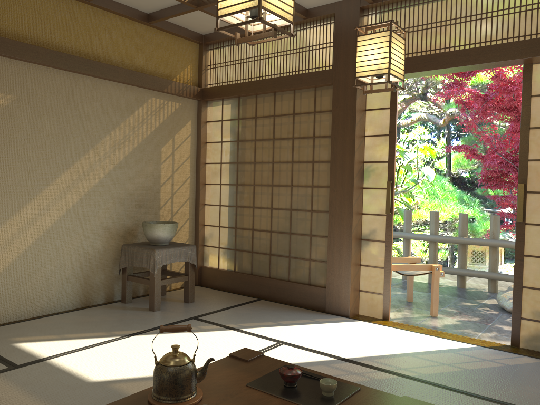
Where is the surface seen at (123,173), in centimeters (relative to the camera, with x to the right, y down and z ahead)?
(-151, -30, 484)

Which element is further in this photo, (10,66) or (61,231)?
(61,231)

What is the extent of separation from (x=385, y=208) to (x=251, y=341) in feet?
5.83

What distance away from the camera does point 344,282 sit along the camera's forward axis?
4440mm

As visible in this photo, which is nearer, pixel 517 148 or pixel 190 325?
pixel 190 325

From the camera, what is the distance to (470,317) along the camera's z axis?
4945 mm

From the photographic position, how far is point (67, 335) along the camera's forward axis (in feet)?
12.0

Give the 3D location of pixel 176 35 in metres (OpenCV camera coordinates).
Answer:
(-1.05, -1.89, 5.28)

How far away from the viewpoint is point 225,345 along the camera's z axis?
139 inches

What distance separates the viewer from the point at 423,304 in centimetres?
544

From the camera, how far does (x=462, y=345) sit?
3691 millimetres

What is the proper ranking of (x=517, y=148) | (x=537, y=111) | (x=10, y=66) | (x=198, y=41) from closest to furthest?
(x=537, y=111) → (x=10, y=66) → (x=198, y=41) → (x=517, y=148)

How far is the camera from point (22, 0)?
156 inches

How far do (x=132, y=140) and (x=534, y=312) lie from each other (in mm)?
4024

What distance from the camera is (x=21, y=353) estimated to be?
325 centimetres

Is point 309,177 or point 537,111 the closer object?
point 537,111

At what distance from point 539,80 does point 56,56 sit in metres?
4.03

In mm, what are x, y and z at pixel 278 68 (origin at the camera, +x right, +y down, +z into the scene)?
(93, -1434, 4996)

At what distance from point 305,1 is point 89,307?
3595mm

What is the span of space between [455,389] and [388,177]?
204cm

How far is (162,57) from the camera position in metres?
5.17

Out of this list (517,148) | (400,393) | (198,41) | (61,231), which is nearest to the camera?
(400,393)

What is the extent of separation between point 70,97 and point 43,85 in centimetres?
26
